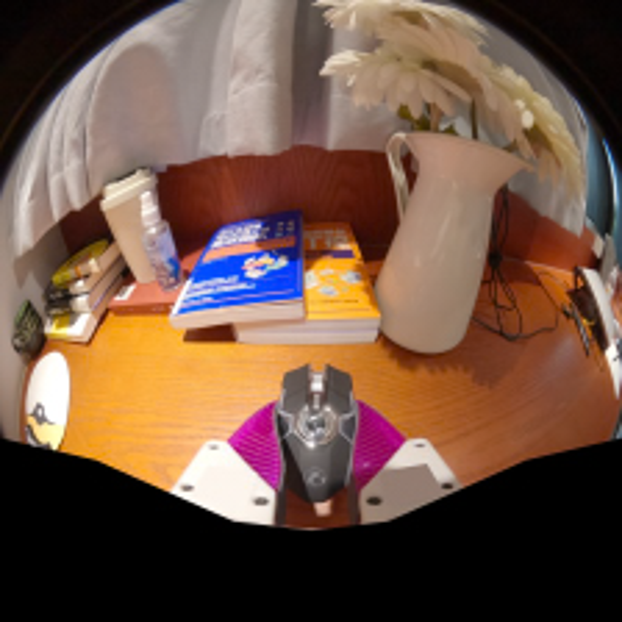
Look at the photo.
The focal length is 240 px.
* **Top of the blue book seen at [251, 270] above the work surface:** 63 mm
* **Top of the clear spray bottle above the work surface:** 149 mm
